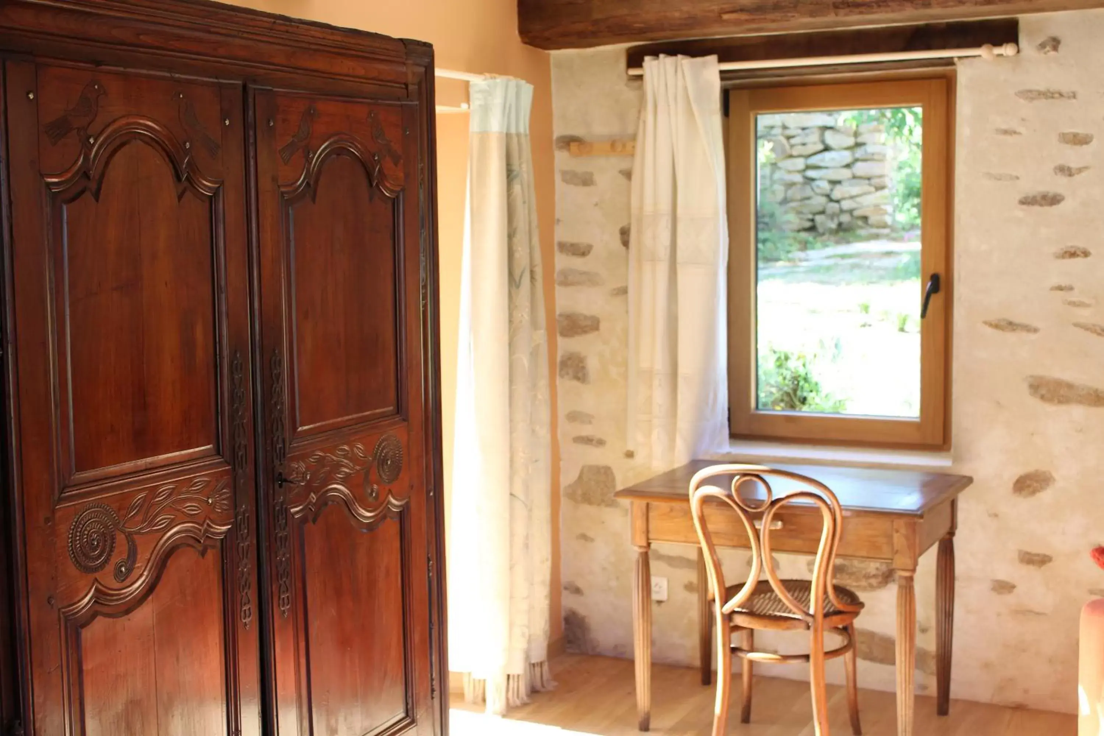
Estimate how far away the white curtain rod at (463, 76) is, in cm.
374.8
